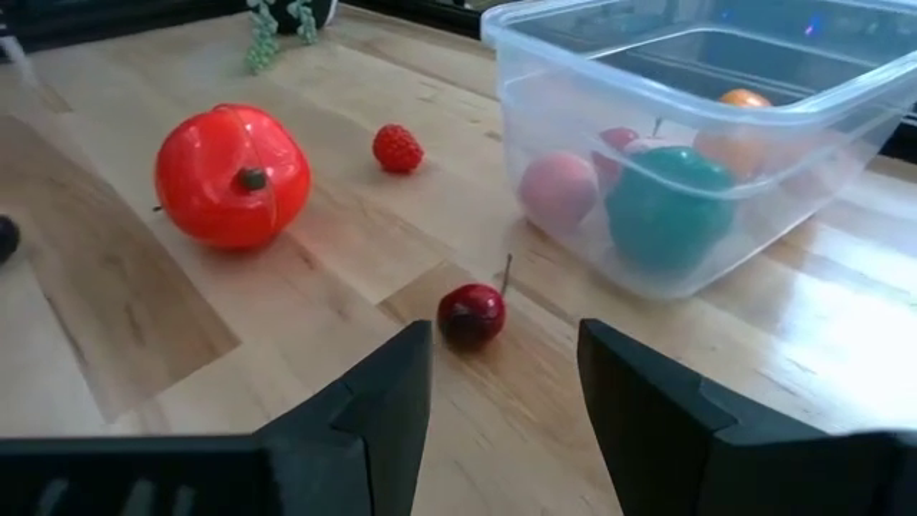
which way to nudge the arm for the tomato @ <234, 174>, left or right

Left

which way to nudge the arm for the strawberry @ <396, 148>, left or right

Left

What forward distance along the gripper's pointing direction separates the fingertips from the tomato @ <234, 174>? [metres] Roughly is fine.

Approximately 0.08 metres

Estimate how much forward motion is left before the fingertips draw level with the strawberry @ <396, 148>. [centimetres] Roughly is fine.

Approximately 15 centimetres

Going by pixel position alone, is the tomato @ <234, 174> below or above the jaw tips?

Above

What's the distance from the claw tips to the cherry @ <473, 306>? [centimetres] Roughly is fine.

Approximately 4 centimetres

